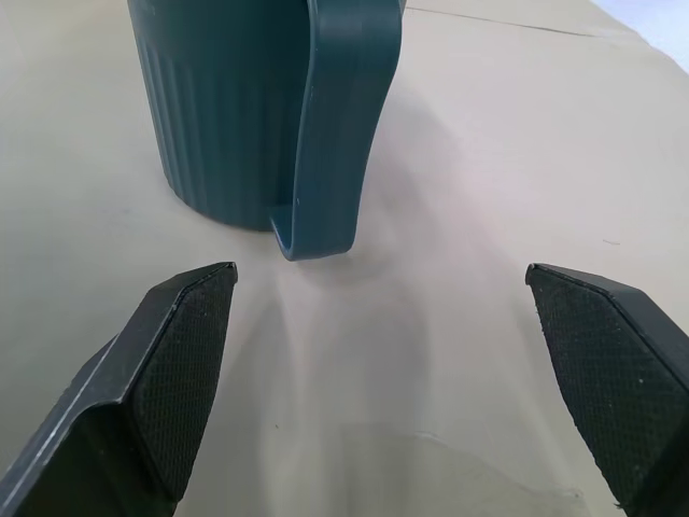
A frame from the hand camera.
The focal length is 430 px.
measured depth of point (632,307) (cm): 7.0
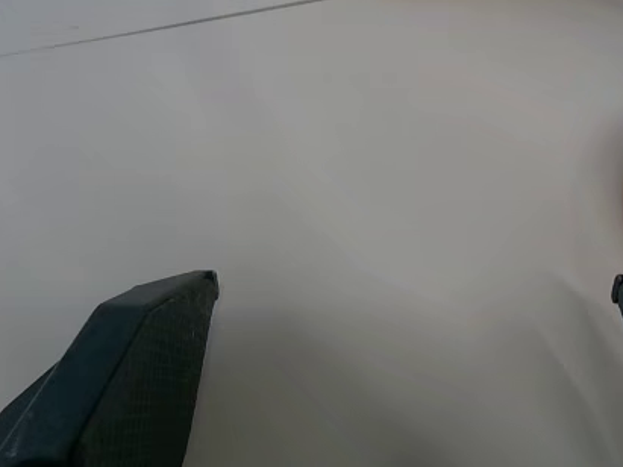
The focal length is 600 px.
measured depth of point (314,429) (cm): 10.2
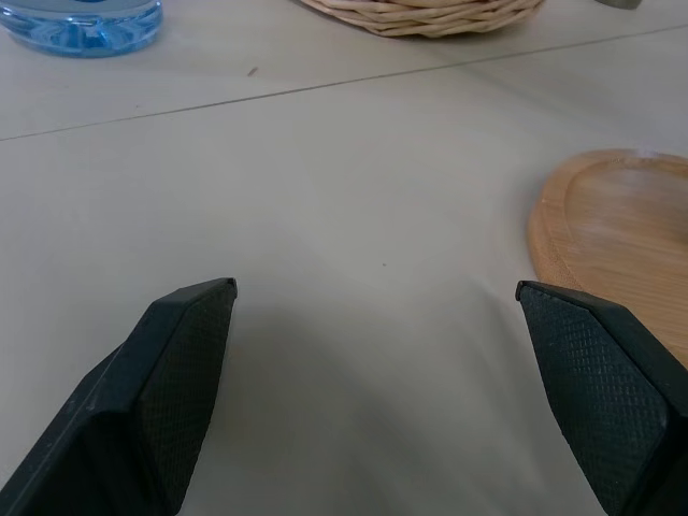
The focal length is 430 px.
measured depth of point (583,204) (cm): 16.4
